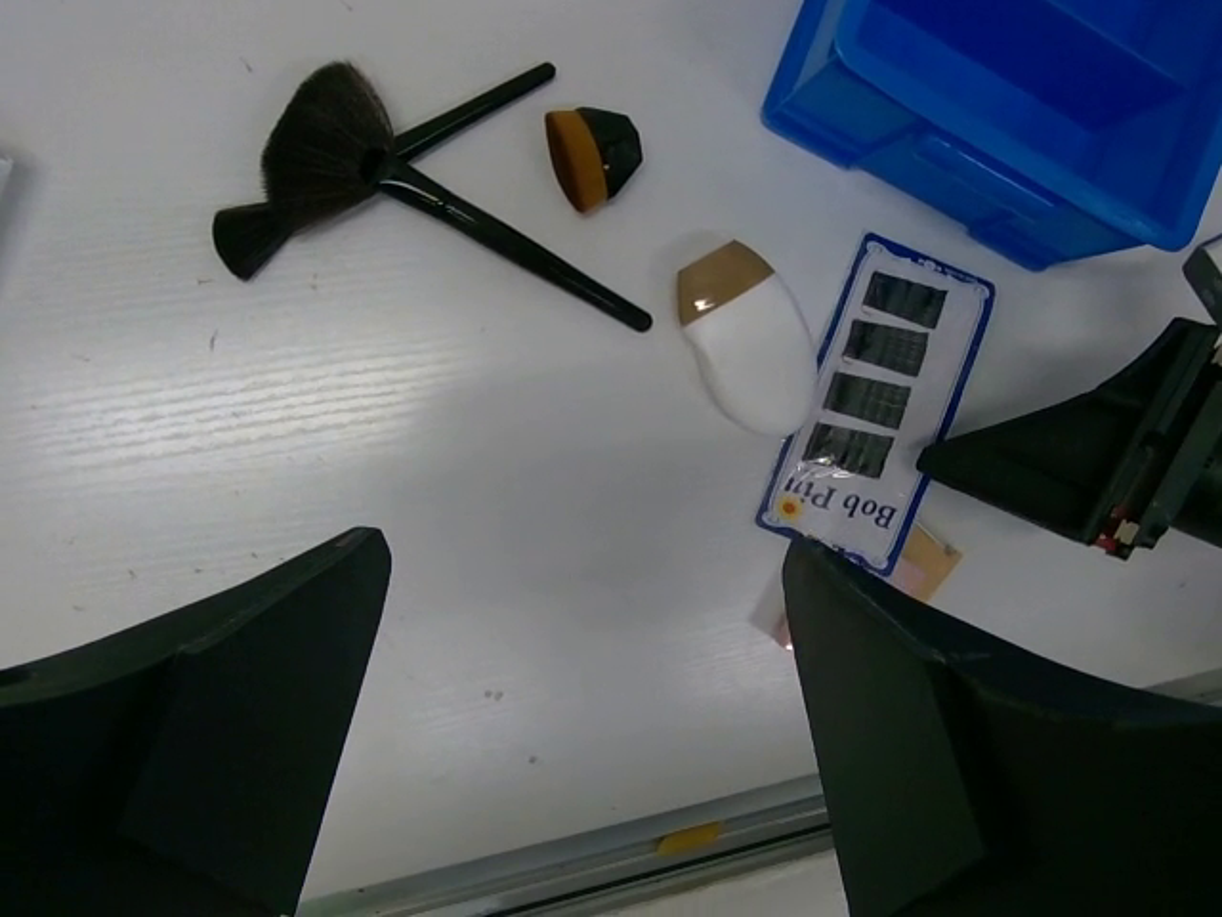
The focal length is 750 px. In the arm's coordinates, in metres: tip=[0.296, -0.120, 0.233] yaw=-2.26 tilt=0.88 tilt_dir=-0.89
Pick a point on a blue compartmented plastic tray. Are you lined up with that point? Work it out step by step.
Blue compartmented plastic tray: pixel (1054, 123)
Going straight down, the gripper lands at: (493, 486)
Error right in the picture ≈ 0.309 m
Error up in the picture ≈ 0.204 m
Picture right, in the arm's axes = (cos(yaw), sin(yaw)) = (cos(-2.26), sin(-2.26)) = (-0.636, -0.772)
Picture up, in the arm's axes = (-sin(yaw), cos(yaw)) = (0.772, -0.636)
Move = error right × picture right + error up × picture up = 0.309 × (-0.636, -0.772) + 0.204 × (0.772, -0.636) = (-0.039, -0.368) m
New position = tip + move = (0.296, -0.120) + (-0.039, -0.368) = (0.257, -0.488) m
Distance to move = √((-0.039)² + (-0.368)²) = 0.370 m
Lined up (within 0.02 m)? 0.370 ≥ 0.02, so no
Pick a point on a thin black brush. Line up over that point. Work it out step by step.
Thin black brush: pixel (249, 234)
Going straight down, the gripper lands at: (493, 486)
Error right in the picture ≈ -0.107 m
Error up in the picture ≈ 0.111 m
Picture right, in the arm's axes = (cos(yaw), sin(yaw)) = (cos(-2.26), sin(-2.26)) = (-0.636, -0.772)
Picture up, in the arm's axes = (-sin(yaw), cos(yaw)) = (0.772, -0.636)
Move = error right × picture right + error up × picture up = -0.107 × (-0.636, -0.772) + 0.111 × (0.772, -0.636) = (0.154, 0.012) m
New position = tip + move = (0.296, -0.120) + (0.154, 0.012) = (0.450, -0.108) m
Distance to move = √(0.154² + 0.012²) = 0.154 m
Lined up to begin with (within 0.02 m)? 0.154 ≥ 0.02, so no
